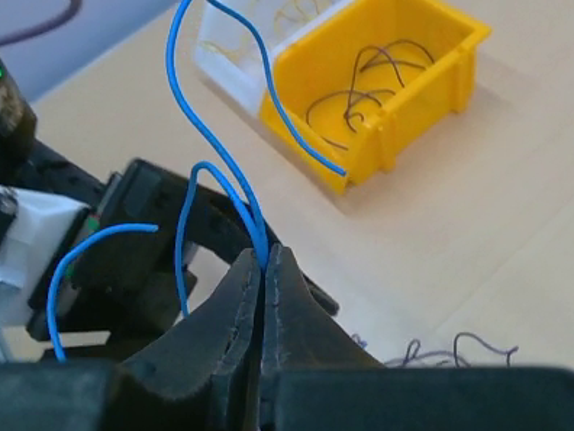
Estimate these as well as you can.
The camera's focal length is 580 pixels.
Prompt: What is the depth value of the spot at pixel 131,185?
Response: 9.6 inches, roughly.

Prompt: The spot at pixel 125,174 and the spot at pixel 460,360: which of them is farther from the lens?
Response: The spot at pixel 460,360 is more distant.

Prompt: Give the depth of the spot at pixel 342,50 relative to the camera.
Response: It's roughly 20.2 inches from the lens.

